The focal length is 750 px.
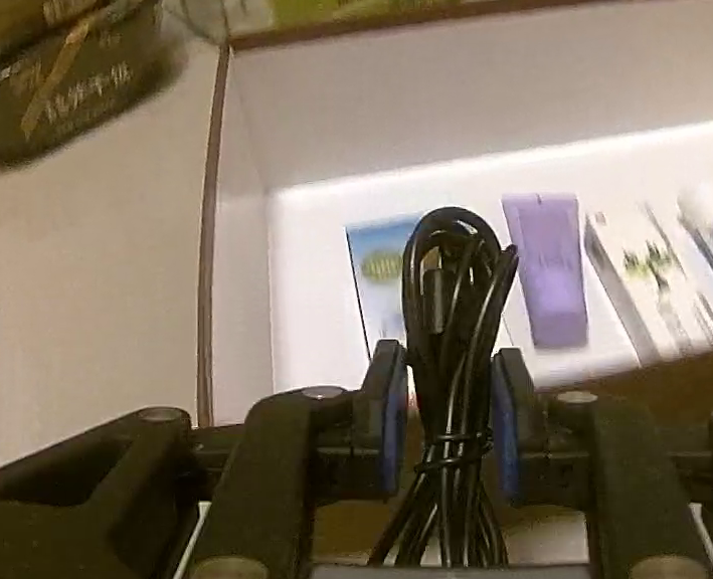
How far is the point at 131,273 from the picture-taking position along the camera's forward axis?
44.8cm

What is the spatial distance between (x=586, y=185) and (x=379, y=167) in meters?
0.131

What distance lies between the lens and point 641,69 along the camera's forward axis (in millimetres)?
427

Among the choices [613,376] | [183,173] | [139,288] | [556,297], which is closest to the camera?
[613,376]

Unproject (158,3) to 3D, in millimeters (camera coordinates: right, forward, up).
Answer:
(-159, 541, 216)

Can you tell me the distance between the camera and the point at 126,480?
3.29 inches

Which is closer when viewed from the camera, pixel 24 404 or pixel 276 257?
pixel 24 404

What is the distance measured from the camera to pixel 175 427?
98 mm

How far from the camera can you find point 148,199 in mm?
492

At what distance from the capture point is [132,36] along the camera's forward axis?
1.744 ft

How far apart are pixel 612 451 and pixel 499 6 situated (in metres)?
0.351

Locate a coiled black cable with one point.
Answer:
(456,307)

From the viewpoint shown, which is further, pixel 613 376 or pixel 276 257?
pixel 276 257

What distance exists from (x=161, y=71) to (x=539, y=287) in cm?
38.3

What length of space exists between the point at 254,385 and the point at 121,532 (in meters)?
0.249

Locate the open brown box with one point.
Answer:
(541, 377)

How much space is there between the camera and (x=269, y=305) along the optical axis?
1.351 ft

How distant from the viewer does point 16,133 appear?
0.519 m

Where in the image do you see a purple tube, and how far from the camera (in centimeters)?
(551,266), 38.1 centimeters

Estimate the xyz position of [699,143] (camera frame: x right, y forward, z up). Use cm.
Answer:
(22.8, 45.8, 9.4)
